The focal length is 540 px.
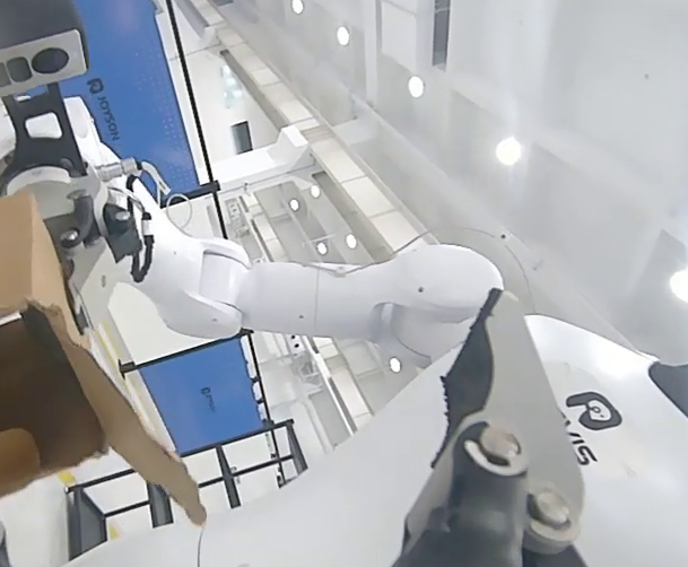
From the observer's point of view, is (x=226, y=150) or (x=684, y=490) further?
(x=226, y=150)

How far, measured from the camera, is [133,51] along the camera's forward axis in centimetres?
275.7

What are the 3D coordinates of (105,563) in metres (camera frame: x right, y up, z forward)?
(-0.228, -0.278, 0.495)

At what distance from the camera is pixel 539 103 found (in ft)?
15.383

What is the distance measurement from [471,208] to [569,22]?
1.765 m

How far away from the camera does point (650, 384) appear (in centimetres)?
47.7

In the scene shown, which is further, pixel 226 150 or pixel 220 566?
pixel 226 150

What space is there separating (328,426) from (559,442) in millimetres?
5428

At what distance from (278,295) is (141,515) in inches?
102.98

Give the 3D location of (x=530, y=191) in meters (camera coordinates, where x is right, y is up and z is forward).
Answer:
(1.539, 0.781, 5.037)

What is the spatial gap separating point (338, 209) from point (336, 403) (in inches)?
91.71

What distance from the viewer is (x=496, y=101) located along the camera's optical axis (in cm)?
496.4

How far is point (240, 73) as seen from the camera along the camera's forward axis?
6.923 metres

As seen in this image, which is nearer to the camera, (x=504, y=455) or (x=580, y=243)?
(x=504, y=455)

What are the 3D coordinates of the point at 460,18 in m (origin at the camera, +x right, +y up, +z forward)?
(1.003, 2.302, 4.970)

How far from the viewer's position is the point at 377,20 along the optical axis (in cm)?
574.6

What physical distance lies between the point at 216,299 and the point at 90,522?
224.2cm

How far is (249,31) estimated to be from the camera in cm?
714.3

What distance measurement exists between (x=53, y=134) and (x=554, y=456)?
316mm

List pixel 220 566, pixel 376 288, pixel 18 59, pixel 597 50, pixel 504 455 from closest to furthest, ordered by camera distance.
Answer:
pixel 504 455 → pixel 18 59 → pixel 220 566 → pixel 376 288 → pixel 597 50

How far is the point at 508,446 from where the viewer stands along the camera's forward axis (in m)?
0.089

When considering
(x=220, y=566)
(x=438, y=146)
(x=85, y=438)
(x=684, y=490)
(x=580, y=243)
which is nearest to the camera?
(x=85, y=438)

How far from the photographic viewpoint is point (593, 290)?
4912 mm
